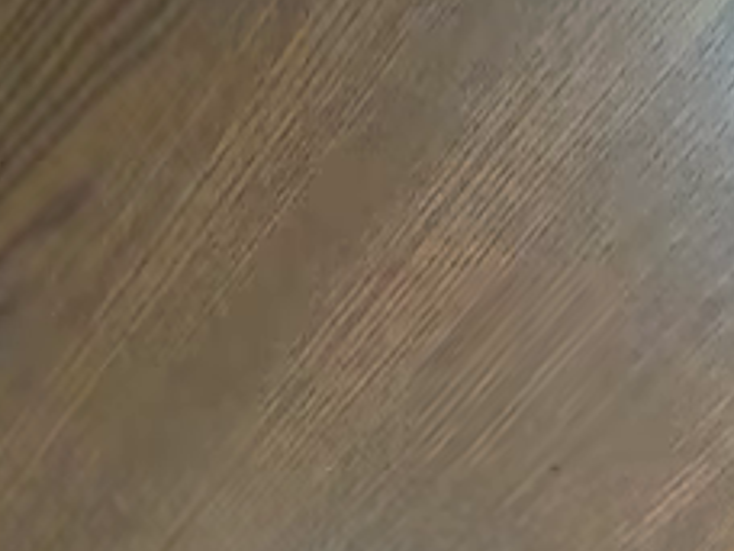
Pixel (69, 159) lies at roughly 10.1 inches from the camera.
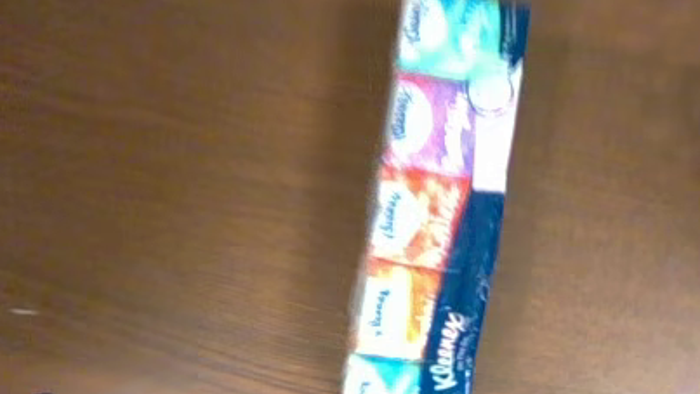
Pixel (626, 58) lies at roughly 14.7 inches from the camera.
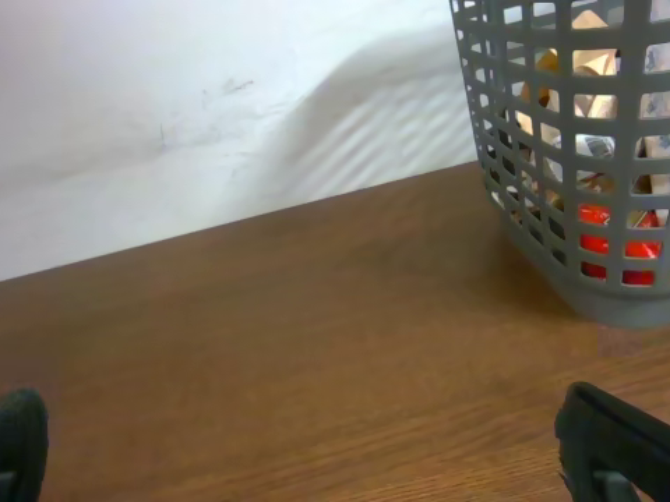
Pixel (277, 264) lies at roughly 19.8 inches from the camera.
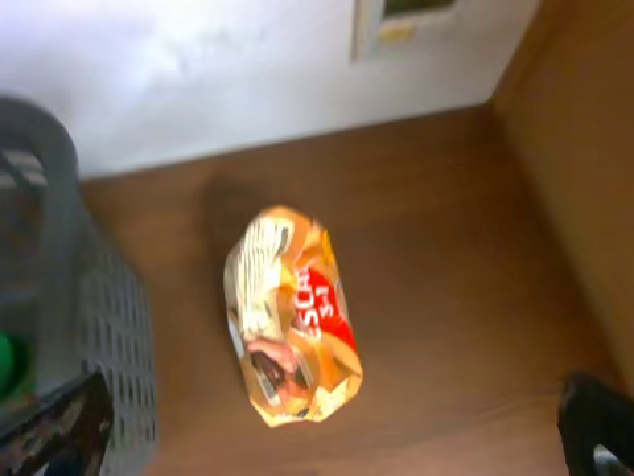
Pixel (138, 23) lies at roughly 15.9 inches from the camera.
